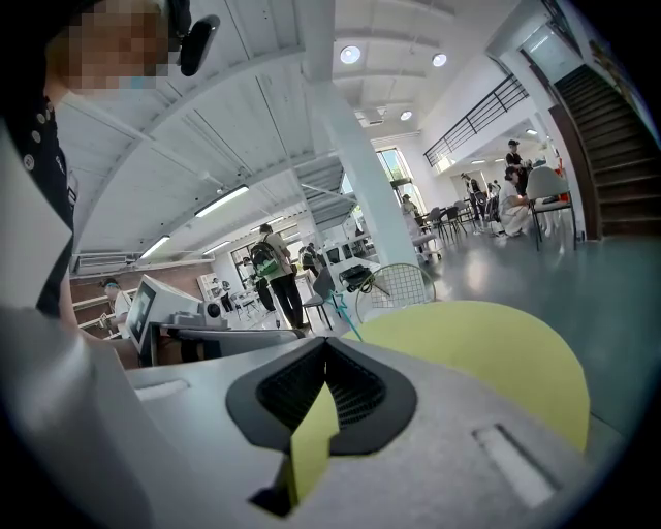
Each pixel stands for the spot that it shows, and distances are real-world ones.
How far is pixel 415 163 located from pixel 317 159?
21.864 ft

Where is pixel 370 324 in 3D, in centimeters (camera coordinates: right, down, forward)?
(14.5, 21.6, 50.5)

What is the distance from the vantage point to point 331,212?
190.3 cm

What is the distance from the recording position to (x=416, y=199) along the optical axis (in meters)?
5.830

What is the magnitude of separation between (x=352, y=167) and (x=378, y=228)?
0.509m

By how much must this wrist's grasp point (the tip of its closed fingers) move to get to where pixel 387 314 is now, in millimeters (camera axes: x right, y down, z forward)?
(220, 134, 414)

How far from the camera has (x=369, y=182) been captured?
108.3 centimetres

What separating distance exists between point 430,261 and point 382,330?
8.023 ft

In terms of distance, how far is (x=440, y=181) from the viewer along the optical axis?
5.544 meters

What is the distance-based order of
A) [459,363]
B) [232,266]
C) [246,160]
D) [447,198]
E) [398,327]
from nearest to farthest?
[459,363]
[398,327]
[246,160]
[232,266]
[447,198]

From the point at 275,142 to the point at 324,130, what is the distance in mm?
801

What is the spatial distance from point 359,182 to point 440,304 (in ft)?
3.251

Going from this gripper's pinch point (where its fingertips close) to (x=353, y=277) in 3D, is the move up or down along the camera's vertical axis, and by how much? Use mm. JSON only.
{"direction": "down", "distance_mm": 91}

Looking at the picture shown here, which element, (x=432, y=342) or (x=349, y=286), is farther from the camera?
(x=349, y=286)

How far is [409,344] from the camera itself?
343mm

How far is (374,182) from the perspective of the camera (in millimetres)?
1080

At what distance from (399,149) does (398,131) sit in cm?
78.9

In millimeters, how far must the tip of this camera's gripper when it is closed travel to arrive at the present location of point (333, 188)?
2395

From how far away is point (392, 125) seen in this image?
5095 millimetres

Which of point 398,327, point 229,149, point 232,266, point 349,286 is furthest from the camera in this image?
point 232,266

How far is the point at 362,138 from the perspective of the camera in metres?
1.053

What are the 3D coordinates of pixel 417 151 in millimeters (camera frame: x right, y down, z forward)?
(3989, -4914, 5532)

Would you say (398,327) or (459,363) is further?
(398,327)

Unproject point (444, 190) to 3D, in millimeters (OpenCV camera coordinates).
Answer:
(5103, -3122, 5564)

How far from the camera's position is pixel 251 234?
4334mm

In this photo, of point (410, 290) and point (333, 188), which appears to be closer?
point (410, 290)

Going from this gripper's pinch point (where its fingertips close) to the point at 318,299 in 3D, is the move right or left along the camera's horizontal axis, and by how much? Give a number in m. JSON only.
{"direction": "left", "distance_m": 0.116}
